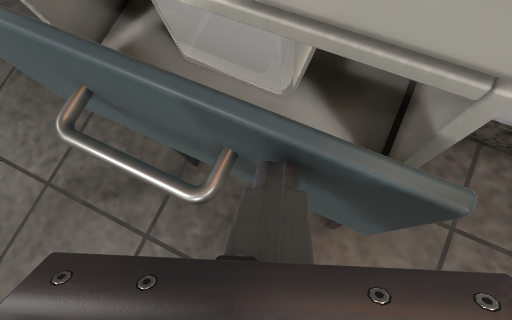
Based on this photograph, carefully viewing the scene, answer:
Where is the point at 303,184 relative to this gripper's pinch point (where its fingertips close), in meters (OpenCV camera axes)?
(0.018, 0.006, 0.035)

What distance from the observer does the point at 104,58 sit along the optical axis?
15.7cm

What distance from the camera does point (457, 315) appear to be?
61 millimetres

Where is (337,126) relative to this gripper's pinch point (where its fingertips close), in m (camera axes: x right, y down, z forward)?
(0.065, -0.041, 0.134)

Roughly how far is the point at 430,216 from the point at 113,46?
13.74 inches

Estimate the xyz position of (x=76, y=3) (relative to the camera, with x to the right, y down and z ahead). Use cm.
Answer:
(-18.0, -15.7, 31.6)

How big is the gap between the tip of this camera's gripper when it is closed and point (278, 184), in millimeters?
26

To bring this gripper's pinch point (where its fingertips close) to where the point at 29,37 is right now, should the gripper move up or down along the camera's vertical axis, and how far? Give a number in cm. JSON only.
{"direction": "up", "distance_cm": 7.5}

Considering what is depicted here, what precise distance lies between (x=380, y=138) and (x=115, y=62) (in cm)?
22.9

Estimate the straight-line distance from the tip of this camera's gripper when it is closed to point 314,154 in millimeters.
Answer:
34

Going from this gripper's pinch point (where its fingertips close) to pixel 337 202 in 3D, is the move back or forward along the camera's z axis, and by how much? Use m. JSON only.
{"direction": "forward", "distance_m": 0.039}

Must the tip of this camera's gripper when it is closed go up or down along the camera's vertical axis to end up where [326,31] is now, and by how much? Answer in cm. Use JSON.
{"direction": "up", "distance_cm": 6.7}

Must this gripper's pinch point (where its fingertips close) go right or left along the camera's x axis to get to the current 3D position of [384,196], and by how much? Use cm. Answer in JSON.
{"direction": "right", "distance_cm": 4.7}

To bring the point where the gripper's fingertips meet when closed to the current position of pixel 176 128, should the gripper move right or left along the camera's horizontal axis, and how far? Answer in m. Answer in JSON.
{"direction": "left", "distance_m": 0.066}

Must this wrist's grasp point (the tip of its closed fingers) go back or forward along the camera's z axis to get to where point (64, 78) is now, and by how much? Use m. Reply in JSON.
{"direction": "forward", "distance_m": 0.069}

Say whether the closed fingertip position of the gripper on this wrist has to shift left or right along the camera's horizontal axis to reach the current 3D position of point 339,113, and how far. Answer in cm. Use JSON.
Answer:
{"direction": "right", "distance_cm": 6.8}

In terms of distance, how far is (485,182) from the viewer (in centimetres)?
70.7

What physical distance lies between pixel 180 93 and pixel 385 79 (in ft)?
0.752

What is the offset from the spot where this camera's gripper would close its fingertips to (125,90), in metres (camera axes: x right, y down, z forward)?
(-0.086, -0.049, 0.017)

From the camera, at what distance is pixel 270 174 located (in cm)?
14.6
